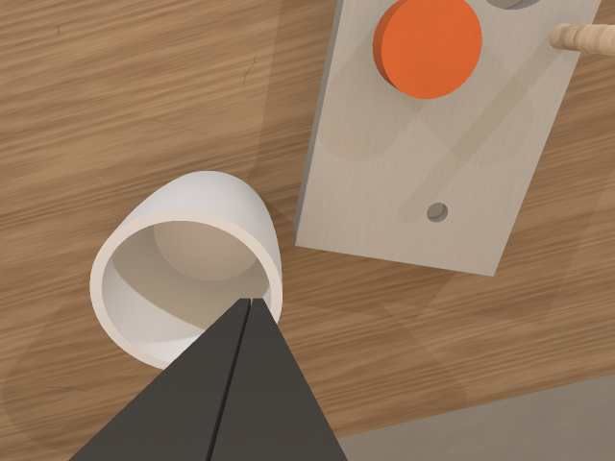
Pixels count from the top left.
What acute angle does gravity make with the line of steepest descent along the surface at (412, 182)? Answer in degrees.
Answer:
90 degrees
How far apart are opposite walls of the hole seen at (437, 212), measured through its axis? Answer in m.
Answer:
0.011 m
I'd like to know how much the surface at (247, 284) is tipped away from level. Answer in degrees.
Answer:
82 degrees
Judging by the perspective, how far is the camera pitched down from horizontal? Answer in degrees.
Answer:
66 degrees
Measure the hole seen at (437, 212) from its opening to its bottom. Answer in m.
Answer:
0.007 m
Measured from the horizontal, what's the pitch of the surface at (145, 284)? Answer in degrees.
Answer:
85 degrees
